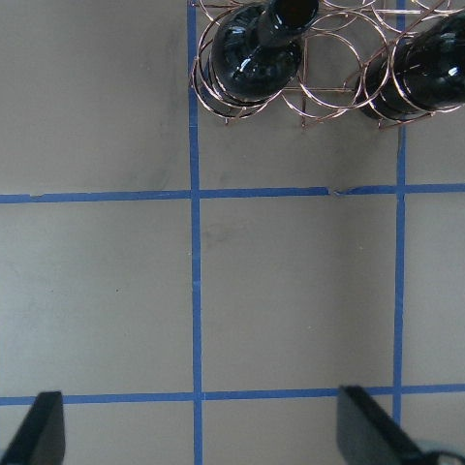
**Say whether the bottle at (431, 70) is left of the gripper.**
no

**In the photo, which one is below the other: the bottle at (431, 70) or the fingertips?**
the fingertips

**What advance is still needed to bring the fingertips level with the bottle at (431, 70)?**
21.5 cm

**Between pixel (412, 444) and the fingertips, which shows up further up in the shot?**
the fingertips

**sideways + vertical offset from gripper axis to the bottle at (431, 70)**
right by 20.3 cm, up by 17.0 cm

